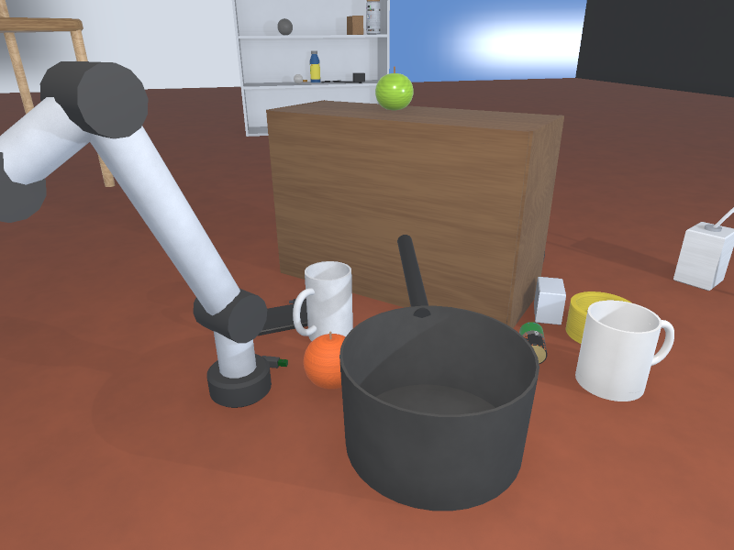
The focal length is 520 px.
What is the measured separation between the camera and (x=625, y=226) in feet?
3.953

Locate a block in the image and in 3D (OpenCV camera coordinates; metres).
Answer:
(550, 301), at (0.279, 0.040, 0.787)

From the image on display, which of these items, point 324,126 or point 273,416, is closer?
point 273,416

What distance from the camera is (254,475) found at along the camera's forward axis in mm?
532

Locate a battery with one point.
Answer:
(535, 339)

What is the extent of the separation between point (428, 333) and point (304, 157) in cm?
39.2

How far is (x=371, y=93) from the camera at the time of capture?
258.0 cm

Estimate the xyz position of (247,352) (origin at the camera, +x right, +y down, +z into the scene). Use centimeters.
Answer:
(-14.4, 9.3, 62.0)

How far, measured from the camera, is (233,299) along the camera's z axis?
1.908ft

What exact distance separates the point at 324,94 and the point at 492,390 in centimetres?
220.8

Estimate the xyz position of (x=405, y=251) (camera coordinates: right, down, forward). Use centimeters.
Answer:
(5.4, -3.3, 71.9)

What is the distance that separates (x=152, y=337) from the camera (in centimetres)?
77.8

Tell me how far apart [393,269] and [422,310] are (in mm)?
233

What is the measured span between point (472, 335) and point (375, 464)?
0.654 ft

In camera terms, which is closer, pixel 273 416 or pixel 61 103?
pixel 61 103

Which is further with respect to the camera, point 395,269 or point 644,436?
point 395,269

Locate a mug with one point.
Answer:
(326,300)

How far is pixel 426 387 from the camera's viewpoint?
656 millimetres

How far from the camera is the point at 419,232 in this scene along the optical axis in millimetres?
788

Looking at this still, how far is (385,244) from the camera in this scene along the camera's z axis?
83.1cm
